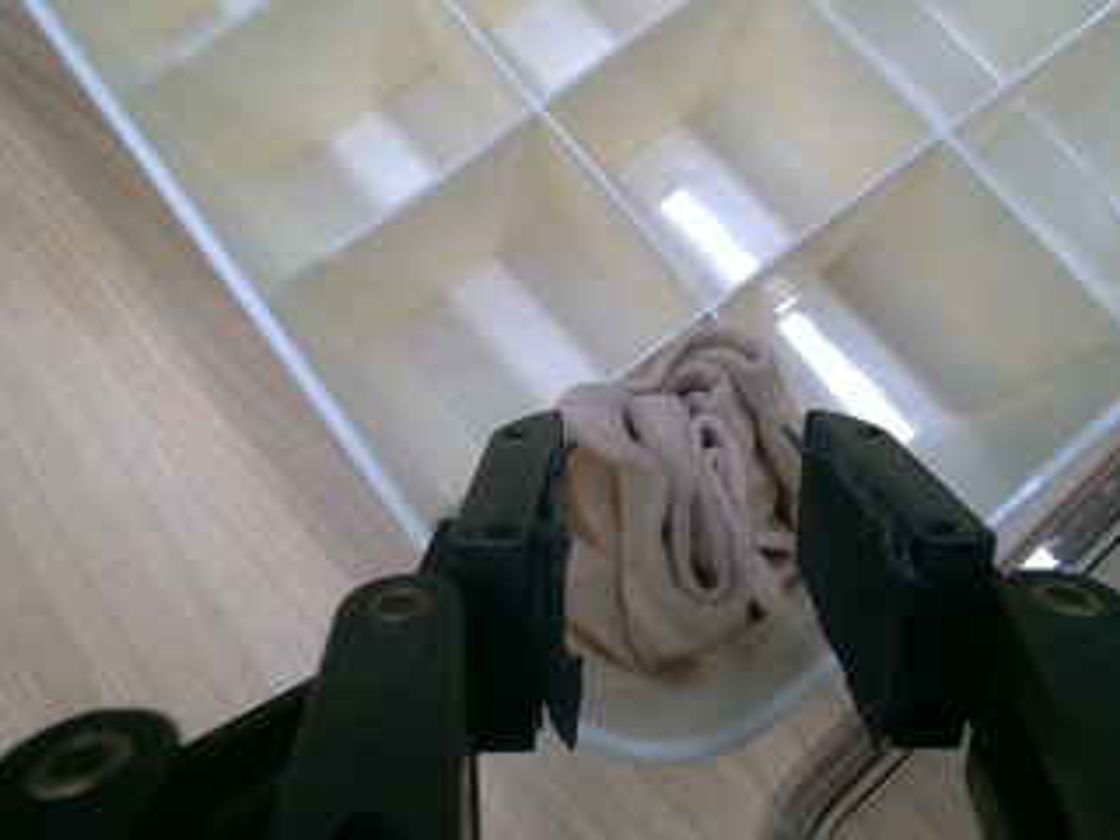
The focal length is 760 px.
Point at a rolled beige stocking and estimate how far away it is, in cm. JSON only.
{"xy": [684, 509], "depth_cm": 12.9}
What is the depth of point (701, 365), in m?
0.14
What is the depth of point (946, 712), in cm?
7.2
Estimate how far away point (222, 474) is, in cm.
19.6
